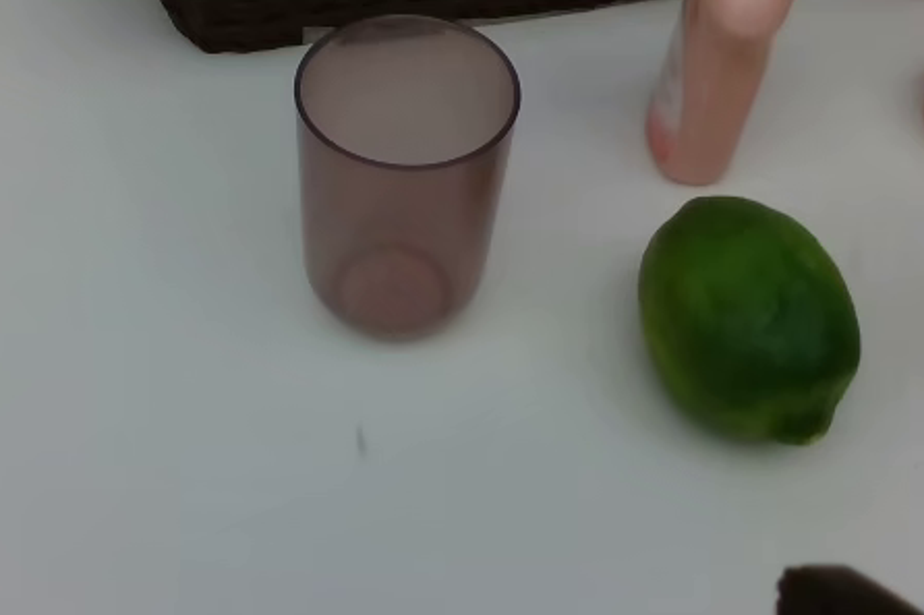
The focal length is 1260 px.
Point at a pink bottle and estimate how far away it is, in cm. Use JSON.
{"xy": [726, 34], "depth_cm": 45.0}
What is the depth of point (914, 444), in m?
0.436
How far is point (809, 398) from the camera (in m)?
0.406
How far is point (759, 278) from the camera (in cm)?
40.8
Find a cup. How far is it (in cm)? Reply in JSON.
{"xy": [407, 177], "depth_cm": 39.1}
